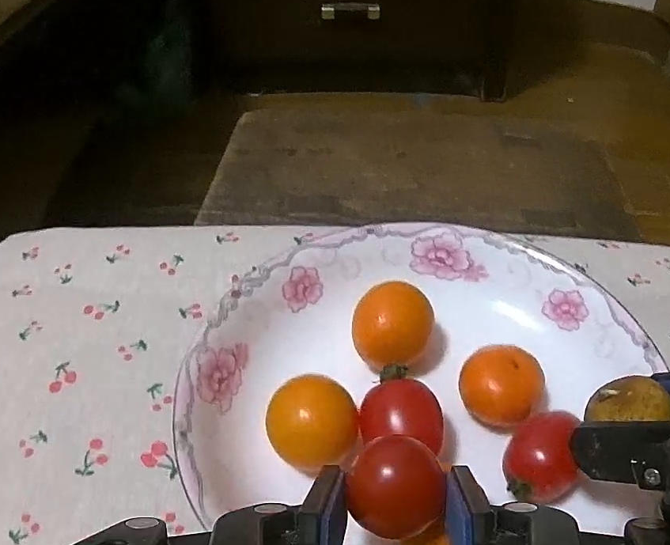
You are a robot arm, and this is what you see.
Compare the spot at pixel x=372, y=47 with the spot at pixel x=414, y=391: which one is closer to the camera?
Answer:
spot at pixel x=414, y=391
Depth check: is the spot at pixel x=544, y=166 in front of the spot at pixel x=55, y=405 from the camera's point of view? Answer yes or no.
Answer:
No
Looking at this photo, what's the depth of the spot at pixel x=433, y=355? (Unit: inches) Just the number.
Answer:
9.6
